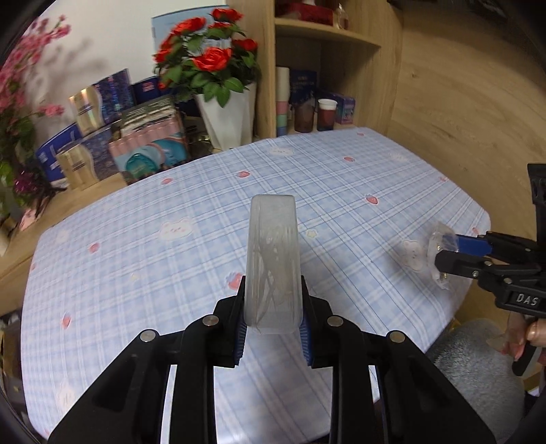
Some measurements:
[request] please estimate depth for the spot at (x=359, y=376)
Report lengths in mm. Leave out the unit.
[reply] 47
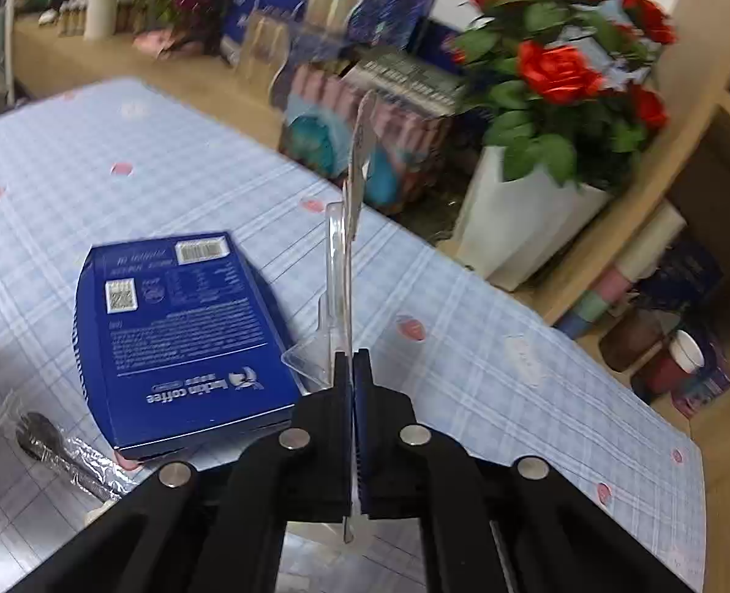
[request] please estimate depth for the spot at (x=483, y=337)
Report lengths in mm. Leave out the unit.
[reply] 375
